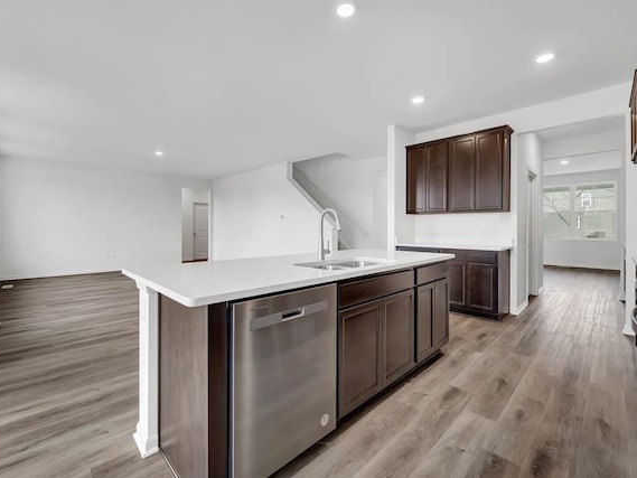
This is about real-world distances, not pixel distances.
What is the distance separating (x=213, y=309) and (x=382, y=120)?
391 cm

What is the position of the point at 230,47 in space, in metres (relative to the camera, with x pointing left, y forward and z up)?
(0.71, 2.53, 1.53)

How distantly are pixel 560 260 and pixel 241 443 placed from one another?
1012 cm

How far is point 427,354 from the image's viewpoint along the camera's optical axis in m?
2.52

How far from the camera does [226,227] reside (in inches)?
356

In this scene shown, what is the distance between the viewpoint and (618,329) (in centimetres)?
345

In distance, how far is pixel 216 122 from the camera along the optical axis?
4.44 m

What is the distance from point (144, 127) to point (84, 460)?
169 inches

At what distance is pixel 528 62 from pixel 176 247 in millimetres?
8601

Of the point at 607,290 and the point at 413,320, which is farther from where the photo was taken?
the point at 607,290

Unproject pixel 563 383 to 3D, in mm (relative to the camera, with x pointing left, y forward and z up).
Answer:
(-1762, 2307, -1037)

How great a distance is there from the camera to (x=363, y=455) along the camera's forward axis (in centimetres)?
158

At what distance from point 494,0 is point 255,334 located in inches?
95.9

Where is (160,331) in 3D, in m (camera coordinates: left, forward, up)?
(0.78, 1.56, -0.46)

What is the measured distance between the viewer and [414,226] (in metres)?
5.00

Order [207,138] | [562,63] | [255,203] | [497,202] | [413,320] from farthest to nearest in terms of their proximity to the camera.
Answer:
[255,203]
[207,138]
[497,202]
[562,63]
[413,320]

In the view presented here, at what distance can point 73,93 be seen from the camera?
11.1ft

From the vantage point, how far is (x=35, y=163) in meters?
6.81

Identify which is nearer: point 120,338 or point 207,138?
point 120,338

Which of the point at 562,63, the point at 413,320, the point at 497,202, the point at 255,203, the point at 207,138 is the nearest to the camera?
the point at 413,320

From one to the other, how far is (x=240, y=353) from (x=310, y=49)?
7.84 ft

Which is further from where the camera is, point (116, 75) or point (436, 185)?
point (436, 185)

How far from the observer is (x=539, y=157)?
5.21 meters
